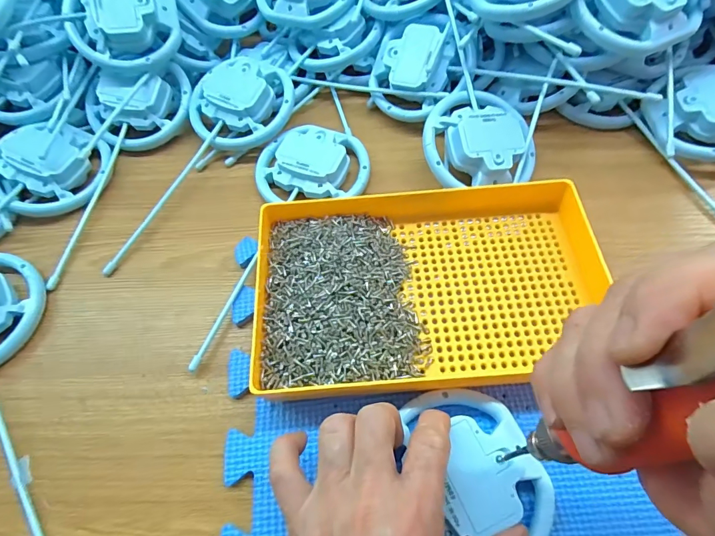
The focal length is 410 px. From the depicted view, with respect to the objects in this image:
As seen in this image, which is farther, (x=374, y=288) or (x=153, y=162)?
(x=153, y=162)

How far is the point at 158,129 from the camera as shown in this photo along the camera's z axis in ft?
1.37

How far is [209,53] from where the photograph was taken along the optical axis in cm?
44.5

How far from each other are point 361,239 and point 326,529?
0.631 ft

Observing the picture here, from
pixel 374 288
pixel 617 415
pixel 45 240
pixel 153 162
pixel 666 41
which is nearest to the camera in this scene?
pixel 617 415

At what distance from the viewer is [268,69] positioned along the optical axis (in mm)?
407

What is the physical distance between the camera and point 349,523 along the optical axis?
0.622 ft

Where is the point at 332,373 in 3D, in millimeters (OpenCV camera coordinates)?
(-16, 67, 262)

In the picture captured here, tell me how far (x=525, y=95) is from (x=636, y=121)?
11.0 cm

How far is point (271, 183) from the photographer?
37.9cm

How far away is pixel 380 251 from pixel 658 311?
0.22 m

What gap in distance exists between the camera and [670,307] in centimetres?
10.5

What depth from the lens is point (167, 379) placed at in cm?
30.8

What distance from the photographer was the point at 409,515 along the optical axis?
183 mm

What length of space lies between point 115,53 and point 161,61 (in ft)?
0.14

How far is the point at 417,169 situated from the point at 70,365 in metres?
0.34

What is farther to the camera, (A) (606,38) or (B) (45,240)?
(B) (45,240)

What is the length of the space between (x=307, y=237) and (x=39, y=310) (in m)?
0.23

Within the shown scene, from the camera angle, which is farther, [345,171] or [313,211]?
[345,171]

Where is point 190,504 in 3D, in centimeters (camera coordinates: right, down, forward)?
(-10.9, 15.4, 26.7)

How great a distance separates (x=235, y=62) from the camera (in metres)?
0.40

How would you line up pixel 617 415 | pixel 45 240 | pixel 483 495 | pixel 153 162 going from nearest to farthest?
pixel 617 415 < pixel 483 495 < pixel 45 240 < pixel 153 162

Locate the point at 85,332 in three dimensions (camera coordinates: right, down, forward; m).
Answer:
(-0.219, 0.052, 0.329)
